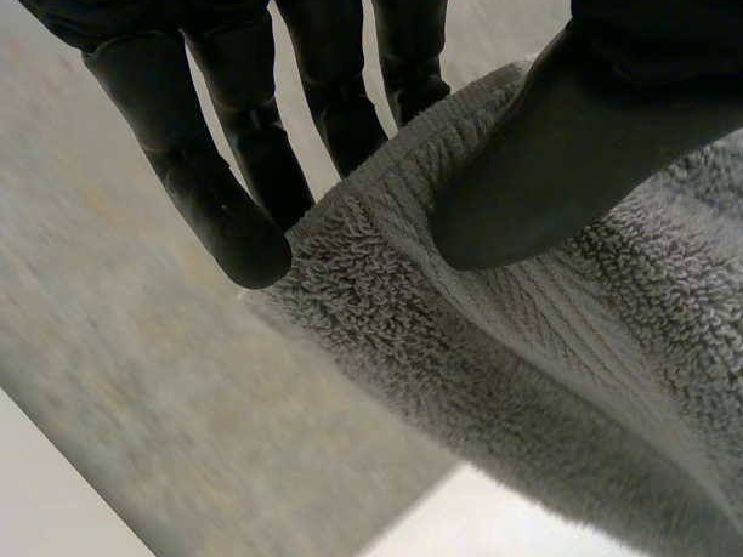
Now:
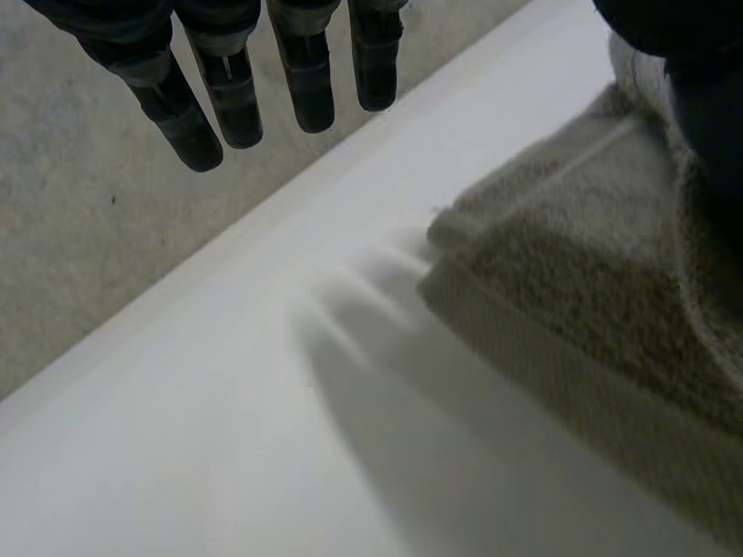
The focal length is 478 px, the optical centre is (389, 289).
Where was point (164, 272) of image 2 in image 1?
[441, 478]
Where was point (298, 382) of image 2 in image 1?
out of view
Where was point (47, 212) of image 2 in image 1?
[366, 434]
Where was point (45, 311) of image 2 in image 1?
[355, 513]
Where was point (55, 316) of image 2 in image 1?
[361, 517]
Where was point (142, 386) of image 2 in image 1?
out of view
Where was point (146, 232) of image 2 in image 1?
[430, 445]
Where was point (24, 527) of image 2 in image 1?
out of view
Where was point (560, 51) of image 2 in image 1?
out of view
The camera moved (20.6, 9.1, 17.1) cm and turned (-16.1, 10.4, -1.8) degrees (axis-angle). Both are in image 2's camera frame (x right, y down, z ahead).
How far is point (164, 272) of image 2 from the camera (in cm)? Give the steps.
Match in image 1: (441, 478)
Lens distortion: small
With the camera's turn undone = (441, 478) rotated by (16.1, -10.4, 1.8) degrees = (349, 334)
Disparity in x = 349 - 164 = 185 px
Pixels from centre = 349 - 389 = -40 px
Depth = (focal length × move right - pixels from centre × move ahead) / disparity = (478 × 20.6 - (-40) × 17.1) / 185 = (9846.8 - (-684)) / 185 = 10530.8 / 185 = 56.9 cm
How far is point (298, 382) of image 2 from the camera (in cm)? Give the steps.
Match in image 1: out of view, so can't triangulate
Depth ≈ 21.8 cm
